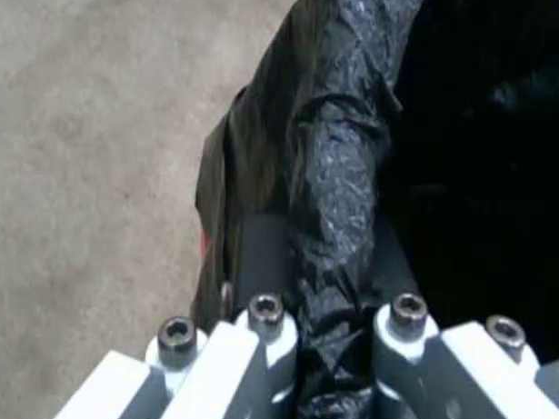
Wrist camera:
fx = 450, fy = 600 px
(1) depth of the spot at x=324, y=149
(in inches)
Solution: 4.1 in
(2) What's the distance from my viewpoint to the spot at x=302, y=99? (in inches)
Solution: 4.4 in
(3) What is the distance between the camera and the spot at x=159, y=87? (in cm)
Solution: 66.7 cm
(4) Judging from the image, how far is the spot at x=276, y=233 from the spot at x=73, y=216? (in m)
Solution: 0.450 m
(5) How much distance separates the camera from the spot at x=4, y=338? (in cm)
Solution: 40.4 cm
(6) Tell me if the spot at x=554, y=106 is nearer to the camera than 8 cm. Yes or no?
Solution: no
